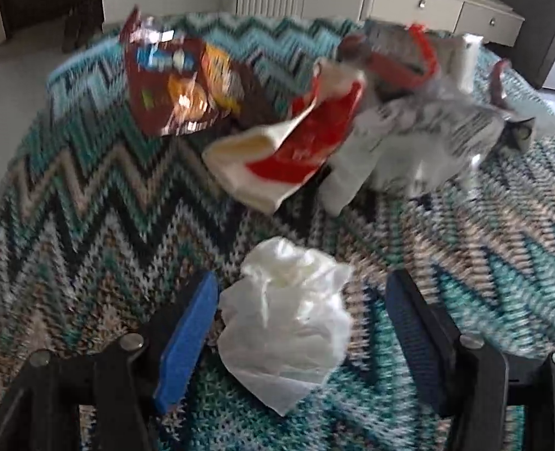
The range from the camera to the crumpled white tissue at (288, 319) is 12.5 cm.
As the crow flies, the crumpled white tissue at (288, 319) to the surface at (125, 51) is 17.4 cm.
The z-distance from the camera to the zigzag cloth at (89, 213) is 17.4 cm.
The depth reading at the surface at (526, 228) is 19.4 cm.
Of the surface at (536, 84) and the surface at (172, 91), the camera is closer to the surface at (172, 91).
